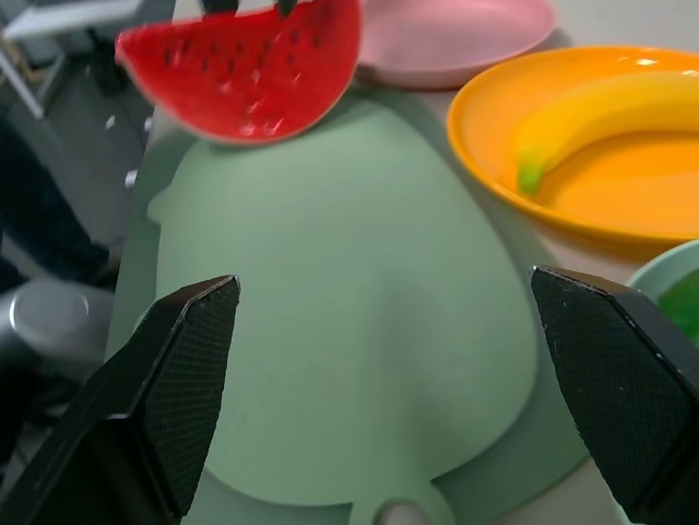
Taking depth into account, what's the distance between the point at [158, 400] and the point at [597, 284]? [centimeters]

It comes to 7.8cm.

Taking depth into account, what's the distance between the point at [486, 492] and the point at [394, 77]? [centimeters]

It comes to 28.3cm.

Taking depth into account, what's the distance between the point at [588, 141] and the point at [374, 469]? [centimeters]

It comes to 21.6cm.

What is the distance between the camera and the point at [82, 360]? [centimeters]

Its depth is about 39.1cm.

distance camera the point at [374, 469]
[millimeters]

Roughly 153mm from the viewpoint.

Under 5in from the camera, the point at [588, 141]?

Nope.

